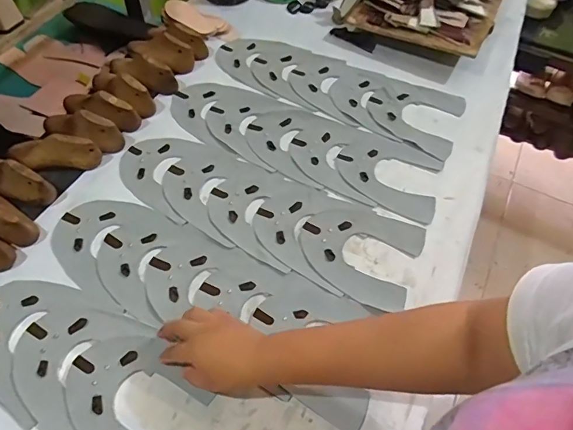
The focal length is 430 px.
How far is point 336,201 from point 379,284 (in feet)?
0.472

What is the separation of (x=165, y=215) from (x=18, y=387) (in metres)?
0.274

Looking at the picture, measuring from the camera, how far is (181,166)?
0.679 meters

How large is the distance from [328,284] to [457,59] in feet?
1.789

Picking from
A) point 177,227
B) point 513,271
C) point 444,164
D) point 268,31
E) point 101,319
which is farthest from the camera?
point 513,271

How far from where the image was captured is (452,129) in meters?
0.756

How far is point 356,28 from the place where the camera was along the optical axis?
86.8 cm

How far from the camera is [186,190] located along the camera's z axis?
0.652 metres

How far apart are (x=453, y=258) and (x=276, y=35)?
564mm

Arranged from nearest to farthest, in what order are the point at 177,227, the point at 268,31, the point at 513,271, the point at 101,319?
the point at 101,319
the point at 177,227
the point at 268,31
the point at 513,271

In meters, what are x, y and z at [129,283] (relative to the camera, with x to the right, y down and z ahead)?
(-0.207, 0.090, 0.563)

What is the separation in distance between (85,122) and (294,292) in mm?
411

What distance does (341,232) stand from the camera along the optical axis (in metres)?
0.626

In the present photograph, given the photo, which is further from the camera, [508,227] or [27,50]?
[508,227]

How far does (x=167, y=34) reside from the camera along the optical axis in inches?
30.84

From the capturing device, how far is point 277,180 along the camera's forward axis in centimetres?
67.7

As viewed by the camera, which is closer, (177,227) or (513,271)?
(177,227)

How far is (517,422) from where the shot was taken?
0.718 feet

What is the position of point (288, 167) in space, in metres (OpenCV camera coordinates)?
(0.003, -0.076, 0.692)

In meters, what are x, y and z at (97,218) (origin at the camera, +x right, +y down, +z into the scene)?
(-0.272, 0.005, 0.614)

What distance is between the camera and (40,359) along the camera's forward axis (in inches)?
19.61

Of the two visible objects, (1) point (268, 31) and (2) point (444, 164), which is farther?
(1) point (268, 31)

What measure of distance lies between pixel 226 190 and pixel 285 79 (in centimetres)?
27.8
